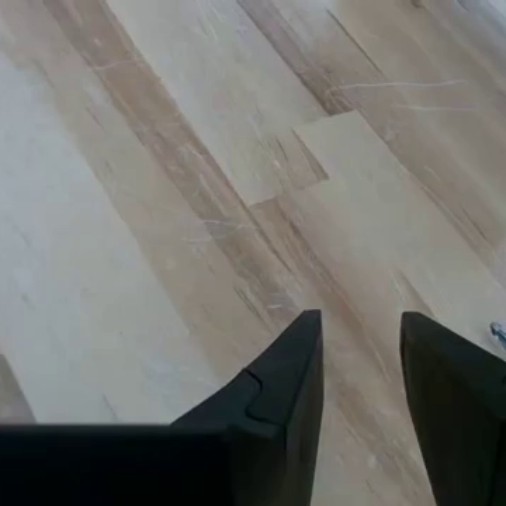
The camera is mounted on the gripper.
Operator: Swiping the shiny metal rod at (x=499, y=331) toward the gripper: right or left, from the camera's view?
Robot: left
Operator: If you stood where the camera is, facing the same way, which way, left or right, would you turn your head to look straight at the shiny metal rod at (x=499, y=331)?
Robot: right
